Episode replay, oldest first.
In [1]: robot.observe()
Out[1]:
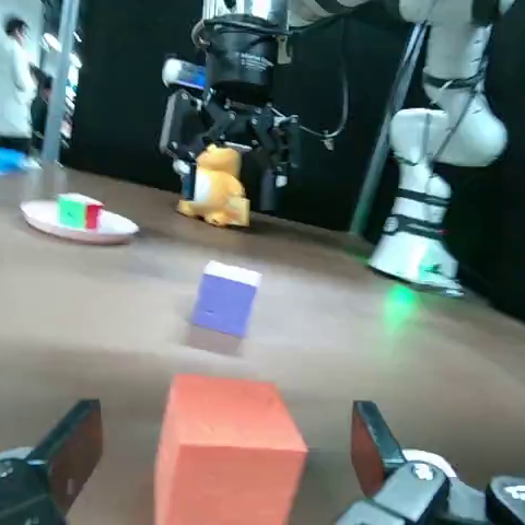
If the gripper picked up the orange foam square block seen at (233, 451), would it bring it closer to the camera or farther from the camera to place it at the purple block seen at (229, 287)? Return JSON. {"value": "farther"}
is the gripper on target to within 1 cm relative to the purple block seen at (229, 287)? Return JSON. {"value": false}
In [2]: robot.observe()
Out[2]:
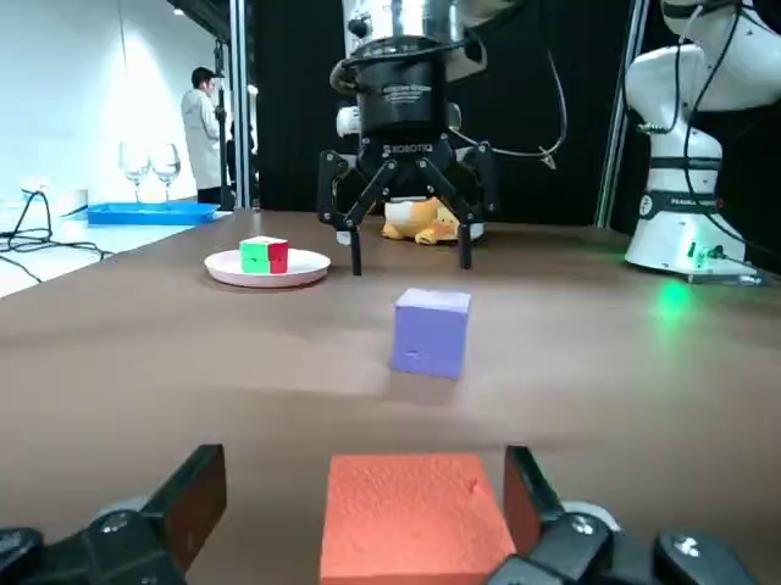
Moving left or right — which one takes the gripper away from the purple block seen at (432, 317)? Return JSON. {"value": "left"}
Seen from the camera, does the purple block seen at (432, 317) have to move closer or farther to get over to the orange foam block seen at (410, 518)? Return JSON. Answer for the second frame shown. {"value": "closer"}
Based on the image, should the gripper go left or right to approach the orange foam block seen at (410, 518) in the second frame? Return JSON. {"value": "right"}
